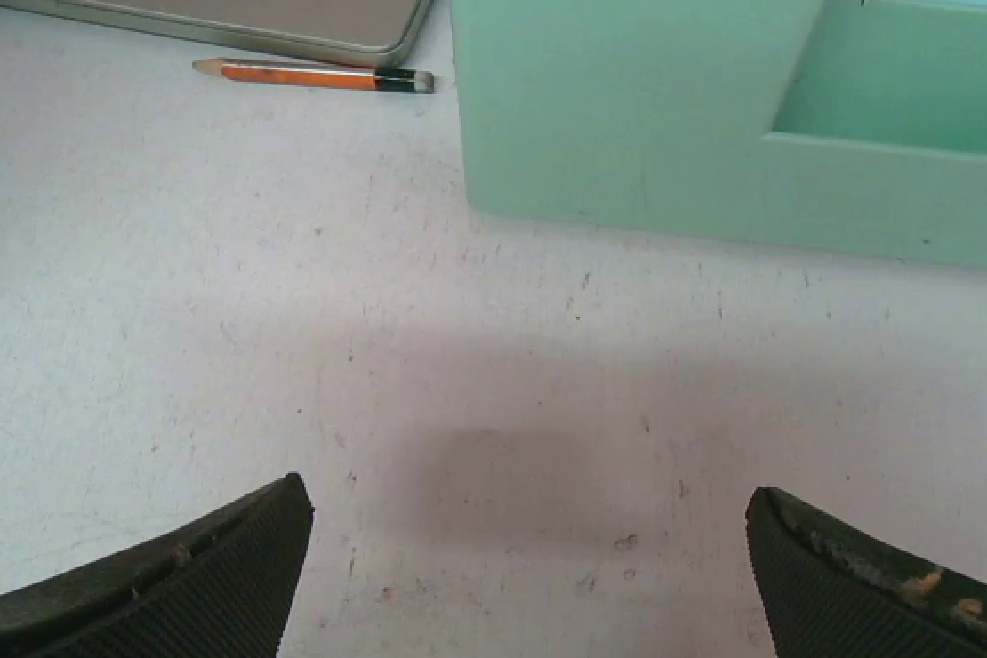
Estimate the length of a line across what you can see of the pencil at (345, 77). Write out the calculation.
True size ≈ 8.5 cm
Edges: (196, 68), (434, 83)
Size in pixels = sqrt((434 - 196)^2 + (83 - 68)^2) = 238 px
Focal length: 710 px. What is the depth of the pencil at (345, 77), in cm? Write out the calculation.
Depth = focal length * true size / size in pixels = 710 * 8.5 / 238 = 25.4 cm
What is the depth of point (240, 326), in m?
0.207
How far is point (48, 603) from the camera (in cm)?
8.1
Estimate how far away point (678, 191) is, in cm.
20.3
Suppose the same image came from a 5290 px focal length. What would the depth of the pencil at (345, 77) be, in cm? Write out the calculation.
Depth = focal length * true size / size in pixels = 5290 * 8.5 / 238 = 188.9 cm
